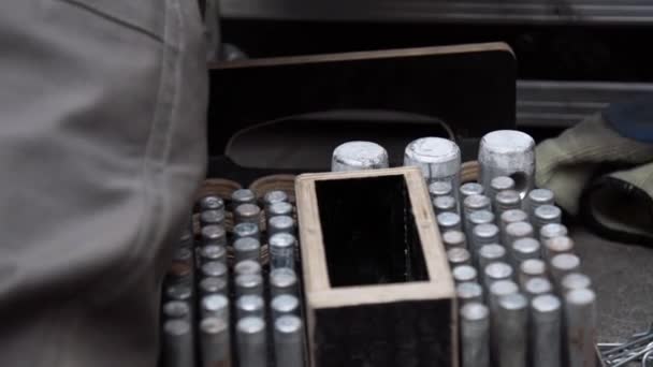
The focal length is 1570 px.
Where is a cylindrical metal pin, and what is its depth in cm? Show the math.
Location: (507, 159)
Endpoints: (483, 136), (533, 184)
Size in pixels = sqrt((533 - 483)**2 + (184 - 136)**2) = 69 px
Physical size ~ 2.9 cm
Distance from the camera = focal length * physical size / size in pixels = 1570 * 2.9 / 69 = 66.0 cm
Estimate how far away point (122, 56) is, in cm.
57.9
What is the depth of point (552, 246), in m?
0.592
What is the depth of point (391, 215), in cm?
63.5
